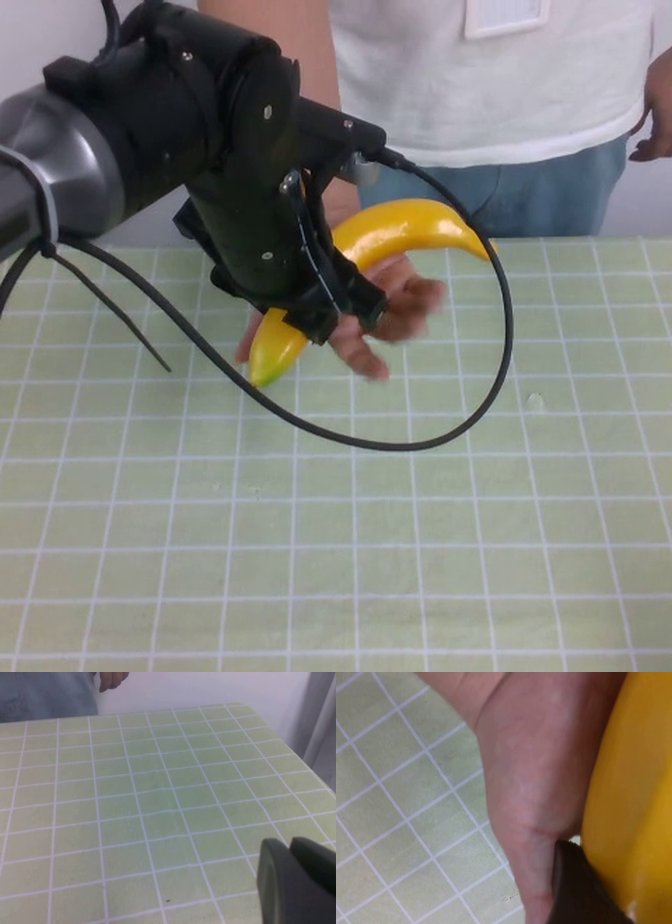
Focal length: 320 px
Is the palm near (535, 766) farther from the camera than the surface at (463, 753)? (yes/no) No
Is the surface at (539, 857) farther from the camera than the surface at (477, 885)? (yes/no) No
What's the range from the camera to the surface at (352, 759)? 27.3 cm
